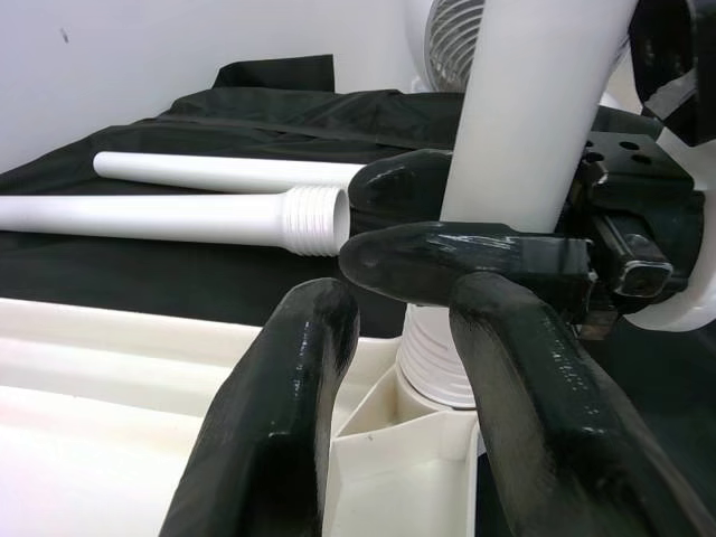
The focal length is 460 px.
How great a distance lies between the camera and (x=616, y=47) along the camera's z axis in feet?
0.40

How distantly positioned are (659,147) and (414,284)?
94 mm

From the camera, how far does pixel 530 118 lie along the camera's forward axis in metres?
0.13

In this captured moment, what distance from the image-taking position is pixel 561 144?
0.427 ft

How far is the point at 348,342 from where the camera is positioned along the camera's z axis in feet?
0.30

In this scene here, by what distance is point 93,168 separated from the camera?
496 millimetres

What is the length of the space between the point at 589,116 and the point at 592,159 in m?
0.02

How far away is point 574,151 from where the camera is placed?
0.436ft

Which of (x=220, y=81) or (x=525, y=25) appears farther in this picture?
(x=220, y=81)

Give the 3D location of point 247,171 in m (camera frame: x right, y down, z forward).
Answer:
(-0.112, -0.095, 0.445)

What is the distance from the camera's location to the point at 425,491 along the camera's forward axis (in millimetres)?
193

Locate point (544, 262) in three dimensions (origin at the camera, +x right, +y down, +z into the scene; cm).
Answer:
(5.0, -0.2, 12.4)

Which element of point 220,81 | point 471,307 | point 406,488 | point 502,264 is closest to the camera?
point 471,307

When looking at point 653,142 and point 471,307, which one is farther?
point 653,142

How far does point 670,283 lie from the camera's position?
0.14 metres

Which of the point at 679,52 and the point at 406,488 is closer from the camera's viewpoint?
the point at 679,52

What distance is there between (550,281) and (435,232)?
1.34 inches

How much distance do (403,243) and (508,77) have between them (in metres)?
0.05

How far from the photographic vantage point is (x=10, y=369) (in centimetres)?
25.5

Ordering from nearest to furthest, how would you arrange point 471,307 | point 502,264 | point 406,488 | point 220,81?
1. point 471,307
2. point 502,264
3. point 406,488
4. point 220,81

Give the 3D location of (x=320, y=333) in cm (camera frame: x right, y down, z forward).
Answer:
(-0.7, 1.1, 7.4)

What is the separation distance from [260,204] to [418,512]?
0.764 feet
